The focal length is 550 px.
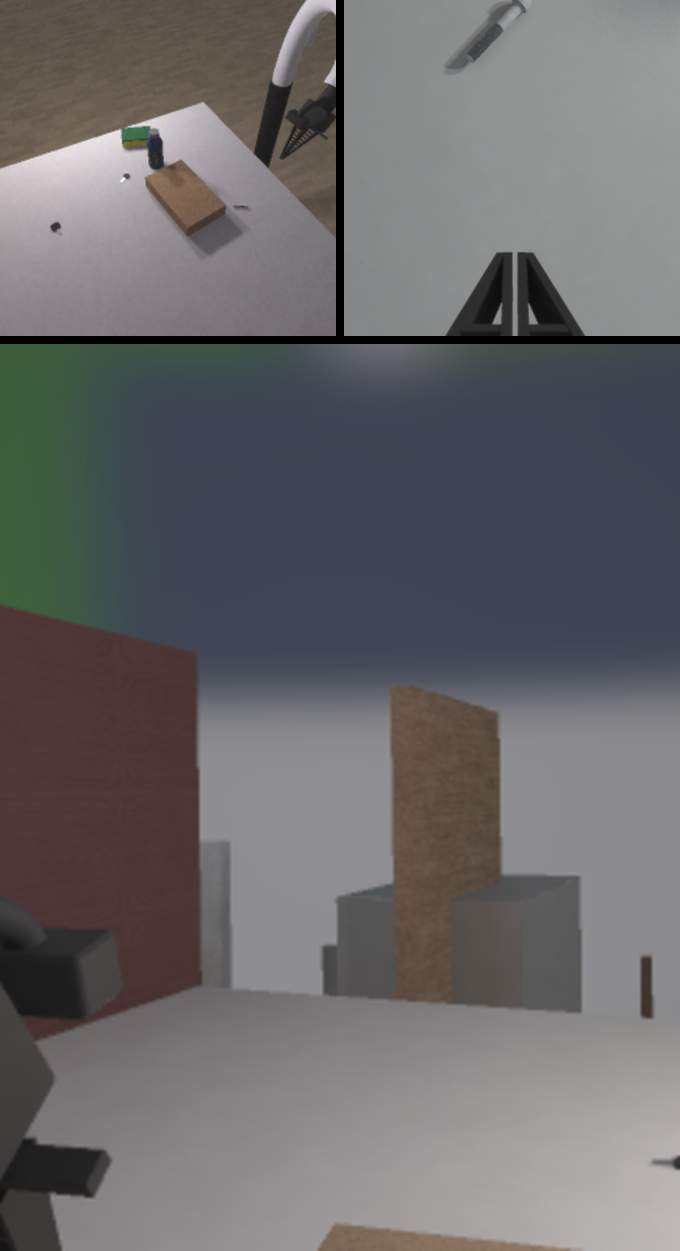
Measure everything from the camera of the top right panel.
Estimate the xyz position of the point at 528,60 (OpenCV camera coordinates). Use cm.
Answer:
(0.8, -5.4, 27.4)

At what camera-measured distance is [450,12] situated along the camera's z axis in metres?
0.279

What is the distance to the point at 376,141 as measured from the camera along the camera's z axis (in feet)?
0.858

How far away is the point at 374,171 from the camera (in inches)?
10.15

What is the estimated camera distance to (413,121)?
0.264m

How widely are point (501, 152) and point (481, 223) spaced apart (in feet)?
0.116

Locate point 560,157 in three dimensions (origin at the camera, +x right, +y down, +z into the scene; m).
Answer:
(0.023, -0.005, 0.262)

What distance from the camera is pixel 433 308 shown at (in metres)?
0.243

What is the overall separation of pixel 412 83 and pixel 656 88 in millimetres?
120

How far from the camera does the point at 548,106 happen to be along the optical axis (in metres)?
0.268

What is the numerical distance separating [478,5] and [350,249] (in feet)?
0.445

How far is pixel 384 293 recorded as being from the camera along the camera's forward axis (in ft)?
0.801

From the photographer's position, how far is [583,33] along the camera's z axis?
0.912 ft

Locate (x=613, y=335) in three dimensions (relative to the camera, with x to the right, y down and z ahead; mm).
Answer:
(45, 73, 242)

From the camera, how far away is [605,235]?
9.95 inches
